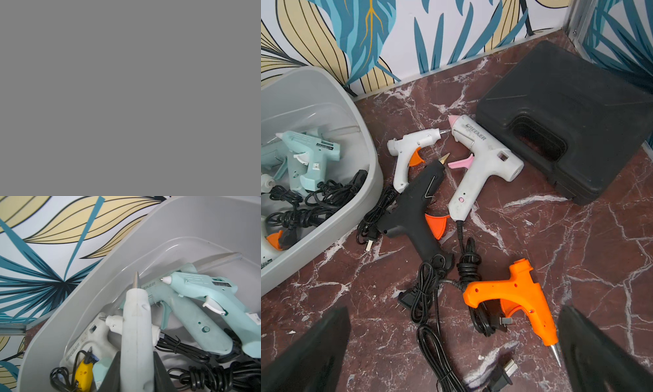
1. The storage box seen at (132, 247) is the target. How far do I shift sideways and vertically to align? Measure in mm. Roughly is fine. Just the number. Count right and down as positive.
(-7, -67)
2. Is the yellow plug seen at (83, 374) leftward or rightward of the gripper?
left
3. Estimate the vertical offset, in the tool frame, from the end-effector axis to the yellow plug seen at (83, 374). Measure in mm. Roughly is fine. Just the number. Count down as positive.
+134
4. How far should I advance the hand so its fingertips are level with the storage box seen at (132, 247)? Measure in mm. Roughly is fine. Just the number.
170
